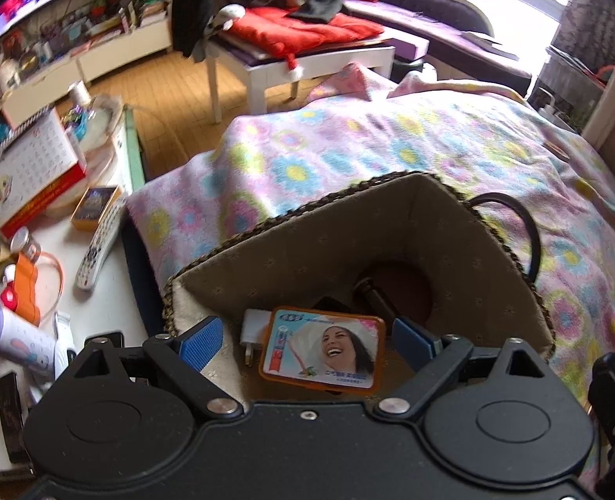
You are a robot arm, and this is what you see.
The floral fleece blanket seen at (386, 153) is how far from the dark loop handle seen at (531, 226)?
Answer:
Around 29.2 cm.
Estimate depth: the white remote control seen at (97, 247).
Answer:
Around 37.9 cm.
farther from camera: pixel (403, 322) than the white plug adapter seen at (254, 329)?
Answer:
No.
Estimate, in the real 3D scene, the distance from the orange-rimmed box seen at (322, 349) to the white plug adapter seen at (254, 329).
Answer:
Around 6.0 cm.
What depth does the camera see the orange-rimmed box seen at (322, 349) at?
Answer:
Around 19.2 cm.
Please determine how far apart the fabric-lined woven basket seen at (307, 247) and the white remote control seen at (97, 247) are.
Answer:
Around 36.8 cm.
